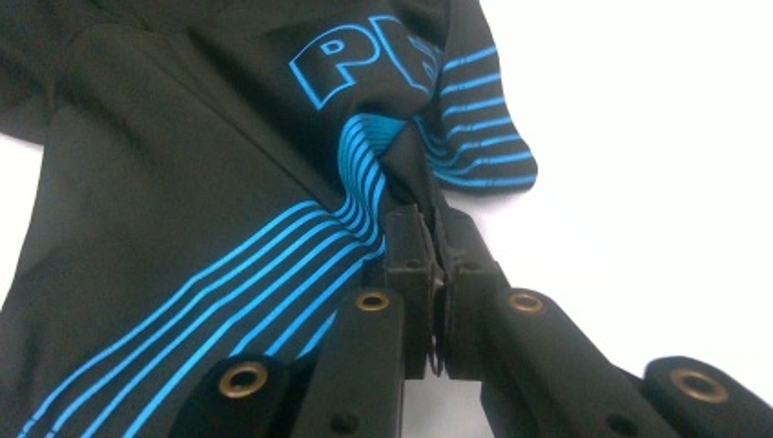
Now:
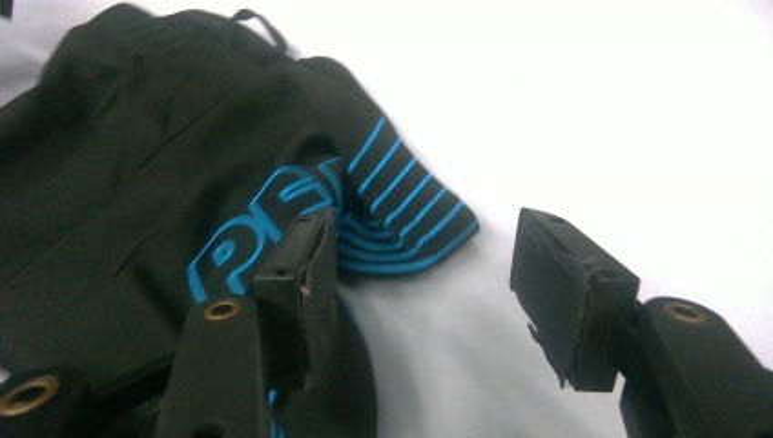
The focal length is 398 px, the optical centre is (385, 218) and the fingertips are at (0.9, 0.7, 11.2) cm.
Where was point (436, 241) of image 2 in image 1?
[492, 170]
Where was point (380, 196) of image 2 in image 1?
[457, 106]
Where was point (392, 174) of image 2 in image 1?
[479, 97]
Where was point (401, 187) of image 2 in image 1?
[481, 112]
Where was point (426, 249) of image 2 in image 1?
[480, 170]
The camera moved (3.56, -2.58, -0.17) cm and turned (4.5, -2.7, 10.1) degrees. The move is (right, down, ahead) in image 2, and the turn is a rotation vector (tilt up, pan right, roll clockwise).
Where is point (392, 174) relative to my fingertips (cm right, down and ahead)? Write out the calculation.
Match in image 1: (479, 97)
Lens distortion: small
Without the rotation = (479, 97) rotated by (-4.5, 2.7, -10.1) degrees = (477, 113)
Shift in x = 477 - 392 = 85 px
Pixels from centre = 477 - 385 = 92 px
Depth = (focal length * move right - pixels from centre * move ahead) / shift = (398 * 3.56 - 92 * (-0.17)) / 85 = (1416.88 - (-15.64)) / 85 = 1432.52 / 85 = 16.9 cm
Right of the camera = (x - centre x) * depth / focal length = (392 - 385) * 16.9 / 398 = 0.3 cm
Down from the camera = (y - centre y) * depth / focal length = (174 - 218) * 16.9 / 398 = -1.9 cm
Offset = (right, down, depth) - fingertips = (0.3, -1.9, 16.9) - (0.9, 0.7, 11.2) = (-0.6, -2.6, 5.7) cm
Would closing now pinch that exact spot? no
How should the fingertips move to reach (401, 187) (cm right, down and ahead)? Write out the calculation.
Match in image 1: (481, 112)
Lens distortion: small
Without the rotation = (481, 112) rotated by (-4.5, 2.7, -10.1) degrees = (482, 127)
Shift in x = 482 - 401 = 81 px
Pixels from centre = 482 - 385 = 97 px
Depth = (focal length * move right - pixels from centre * move ahead) / shift = (398 * 3.56 - 97 * (-0.17)) / 81 = (1416.88 - (-16.49)) / 81 = 1433.37 / 81 = 17.7 cm
Right of the camera = (x - centre x) * depth / focal length = (401 - 385) * 17.7 / 398 = 0.7 cm
Down from the camera = (y - centre y) * depth / focal length = (187 - 218) * 17.7 / 398 = -1.4 cm
Offset = (right, down, depth) - fingertips = (0.7, -1.4, 17.7) - (0.9, 0.7, 11.2) = (-0.2, -2.1, 6.5) cm
Would closing now pinch that exact spot? no
